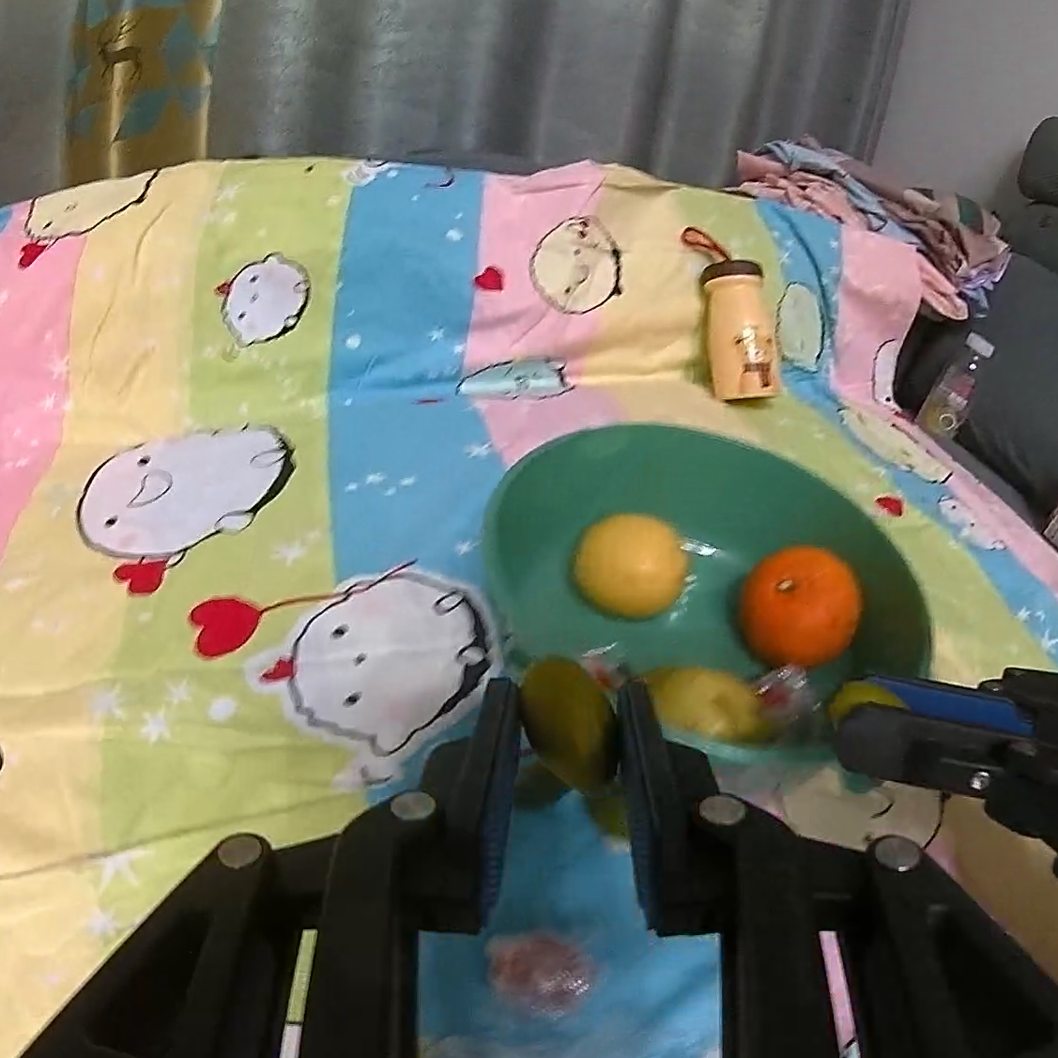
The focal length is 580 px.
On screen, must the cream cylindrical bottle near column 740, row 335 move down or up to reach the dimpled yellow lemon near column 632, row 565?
down
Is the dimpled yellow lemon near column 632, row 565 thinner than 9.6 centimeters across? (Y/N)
Y
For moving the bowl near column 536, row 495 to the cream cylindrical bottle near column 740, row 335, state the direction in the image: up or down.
up
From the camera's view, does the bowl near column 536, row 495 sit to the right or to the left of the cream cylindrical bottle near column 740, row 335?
left
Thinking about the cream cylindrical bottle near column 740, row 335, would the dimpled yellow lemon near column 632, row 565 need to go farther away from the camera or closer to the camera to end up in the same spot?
farther
